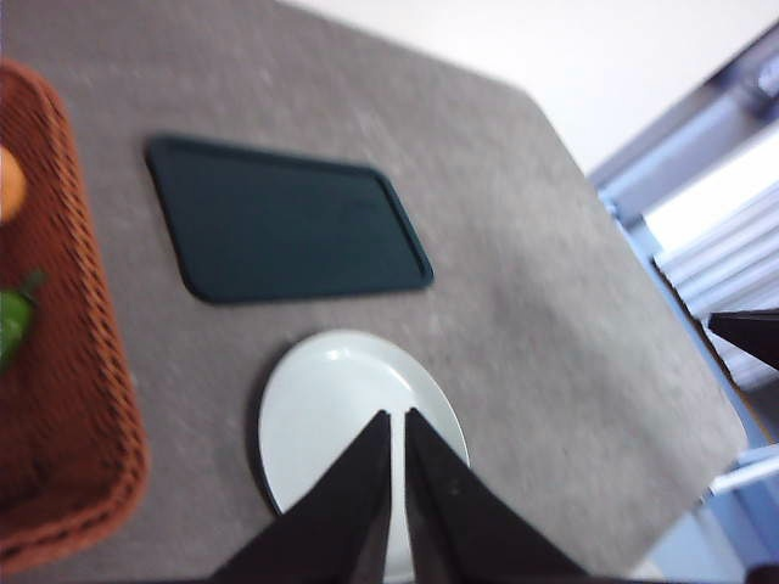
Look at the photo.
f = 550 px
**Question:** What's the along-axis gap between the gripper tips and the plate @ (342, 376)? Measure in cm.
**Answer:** About 28.7 cm, forward only.

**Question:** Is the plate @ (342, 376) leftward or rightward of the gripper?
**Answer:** Should be left.

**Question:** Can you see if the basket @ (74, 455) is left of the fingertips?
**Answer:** Yes

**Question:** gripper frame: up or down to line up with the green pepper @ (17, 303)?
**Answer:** It's down in the gripper's frame.

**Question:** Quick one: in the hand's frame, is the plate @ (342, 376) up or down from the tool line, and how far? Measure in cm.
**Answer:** The gripper's vertical error to the plate @ (342, 376), expressed in its own frame, is 14.7 cm down.

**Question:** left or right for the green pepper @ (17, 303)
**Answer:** The green pepper @ (17, 303)? left.

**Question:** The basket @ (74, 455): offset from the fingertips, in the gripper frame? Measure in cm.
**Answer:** Move the gripper 16.0 cm to the left, 10.0 cm down and 12.3 cm forward.

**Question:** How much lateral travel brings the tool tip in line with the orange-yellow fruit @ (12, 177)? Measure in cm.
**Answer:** I'd say 21.7 cm to the left.

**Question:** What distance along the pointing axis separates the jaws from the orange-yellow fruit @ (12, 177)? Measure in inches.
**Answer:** About 8.2 in along the axis.

